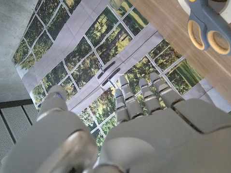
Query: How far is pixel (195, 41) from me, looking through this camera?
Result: Pixel (195, 41) appears at a camera distance of 208 mm.
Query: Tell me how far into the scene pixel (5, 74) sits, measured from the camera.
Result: The camera sees pixel (5, 74) at a depth of 1099 mm.
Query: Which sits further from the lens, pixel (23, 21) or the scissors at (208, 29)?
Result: Checking the scissors at (208, 29) against pixel (23, 21), the farther from the camera turns out to be pixel (23, 21).
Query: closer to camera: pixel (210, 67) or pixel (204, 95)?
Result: Between pixel (210, 67) and pixel (204, 95), the one that comes first in depth is pixel (210, 67).
